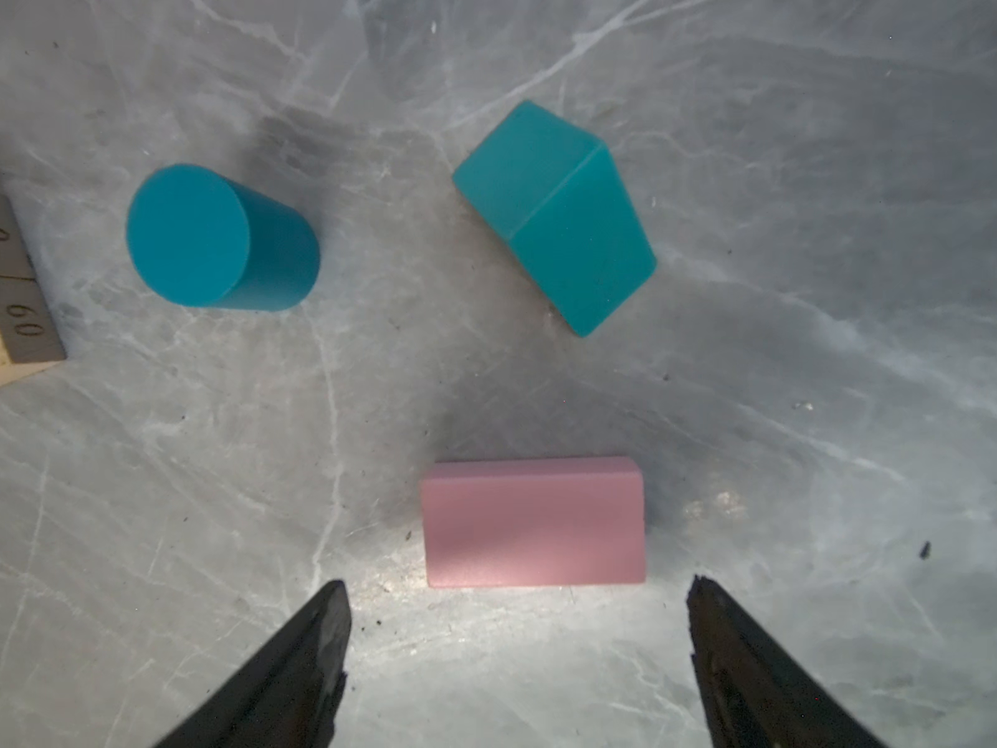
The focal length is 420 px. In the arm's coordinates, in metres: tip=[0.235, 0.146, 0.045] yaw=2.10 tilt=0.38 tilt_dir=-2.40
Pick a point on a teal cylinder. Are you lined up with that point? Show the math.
Teal cylinder: at (224, 247)
Where the gripper would land: (521, 554)
Gap right in the image ≈ -0.066 m
Gap up in the image ≈ 0.075 m
Image right, in the arm's axes = (cos(yaw), sin(yaw)) = (cos(2.10), sin(2.10)) = (-0.505, 0.863)
Image up, in the arm's axes = (-sin(yaw), cos(yaw)) = (-0.863, -0.505)
Move = gap right × image right + gap up × image up = -0.066 × (-0.505, 0.863) + 0.075 × (-0.863, -0.505) = (-0.031, -0.095) m
Target = tip + move = (0.235, 0.146) + (-0.031, -0.095) = (0.204, 0.051) m
Length of the move = √((-0.031)² + (-0.095)²) = 0.100 m
Lined up (within 0.02 m)? 0.100 ≥ 0.02, so no
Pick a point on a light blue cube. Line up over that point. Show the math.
Light blue cube: at (539, 180)
Where the gripper would land: (521, 554)
Gap right in the image ≈ 0.004 m
Gap up in the image ≈ 0.089 m
Image right, in the arm's axes = (cos(yaw), sin(yaw)) = (cos(2.10), sin(2.10)) = (-0.505, 0.863)
Image up, in the arm's axes = (-sin(yaw), cos(yaw)) = (-0.863, -0.505)
Move = gap right × image right + gap up × image up = 0.004 × (-0.505, 0.863) + 0.089 × (-0.863, -0.505) = (-0.079, -0.041) m
Target = tip + move = (0.235, 0.146) + (-0.079, -0.041) = (0.156, 0.105) m
Length of the move = √((-0.079)² + (-0.041)²) = 0.089 m
Lined up before moving (within 0.02 m)? 0.089 ≥ 0.02, so no
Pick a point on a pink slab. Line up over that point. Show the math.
Pink slab: at (527, 523)
Where the gripper would land: (521, 554)
Gap right in the image ≈ 0.001 m
Gap up in the image ≈ 0.008 m
Image right, in the arm's axes = (cos(yaw), sin(yaw)) = (cos(2.10), sin(2.10)) = (-0.505, 0.863)
Image up, in the arm's axes = (-sin(yaw), cos(yaw)) = (-0.863, -0.505)
Move = gap right × image right + gap up × image up = 0.001 × (-0.505, 0.863) + 0.008 × (-0.863, -0.505) = (-0.007, -0.003) m
Target = tip + move = (0.235, 0.146) + (-0.007, -0.003) = (0.228, 0.143) m
Length of the move = √((-0.007)² + (-0.003)²) = 0.008 m
Lined up before moving (within 0.02 m)? 0.008 < 0.02, so yes
